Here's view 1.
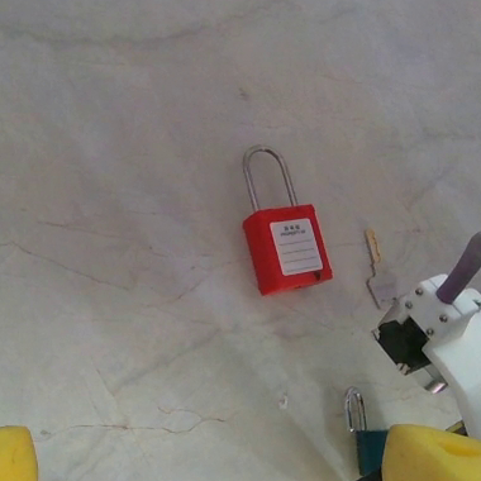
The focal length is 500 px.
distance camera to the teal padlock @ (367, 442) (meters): 0.276
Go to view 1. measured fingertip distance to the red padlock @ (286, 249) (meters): 0.190
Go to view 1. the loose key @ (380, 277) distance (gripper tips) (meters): 0.254
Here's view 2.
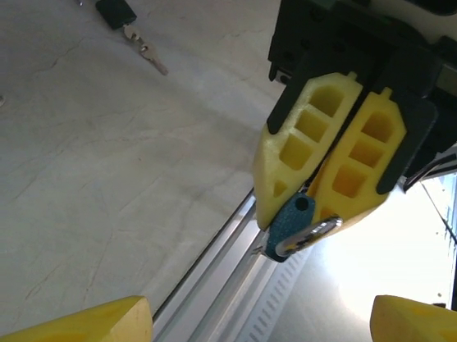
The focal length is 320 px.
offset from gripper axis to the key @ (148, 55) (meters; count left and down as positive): +0.127, -0.051
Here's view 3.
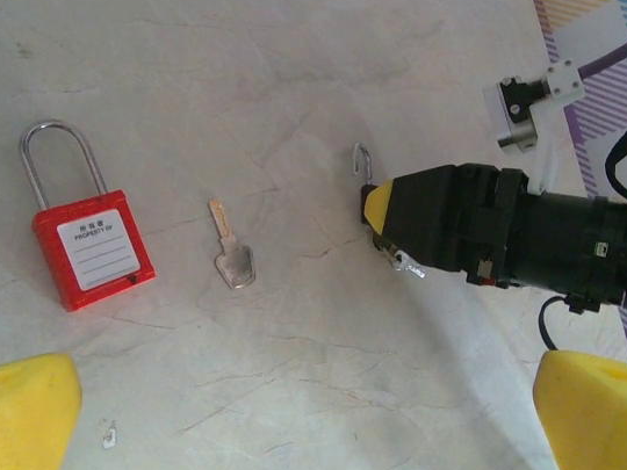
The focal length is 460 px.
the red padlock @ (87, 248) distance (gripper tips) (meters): 0.143
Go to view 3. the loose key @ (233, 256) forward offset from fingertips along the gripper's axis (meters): 0.155
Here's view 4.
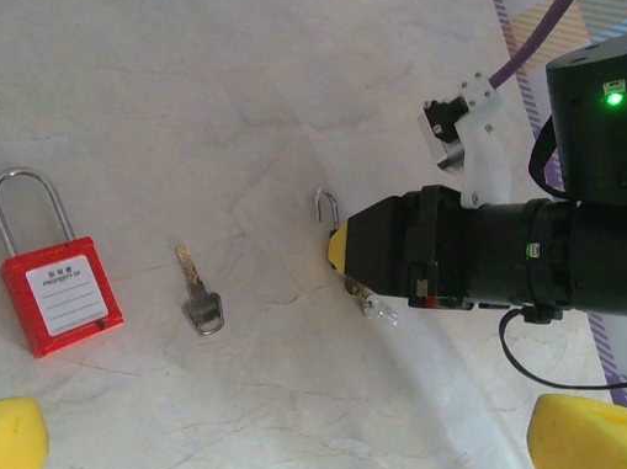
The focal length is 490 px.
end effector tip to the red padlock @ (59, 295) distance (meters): 0.156
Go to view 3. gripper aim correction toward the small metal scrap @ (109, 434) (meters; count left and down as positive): +0.088, +0.110
